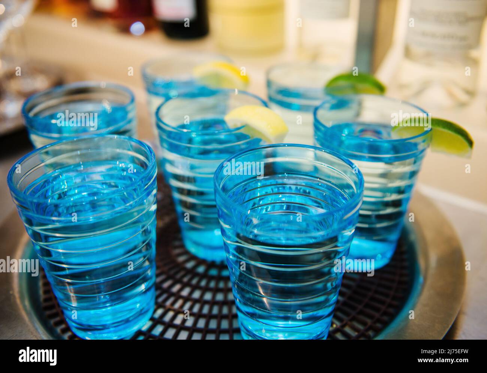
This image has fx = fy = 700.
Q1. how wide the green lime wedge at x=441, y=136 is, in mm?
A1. Something like 20 millimetres.

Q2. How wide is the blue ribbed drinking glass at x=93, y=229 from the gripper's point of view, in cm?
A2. I'd estimate 7.4 centimetres.

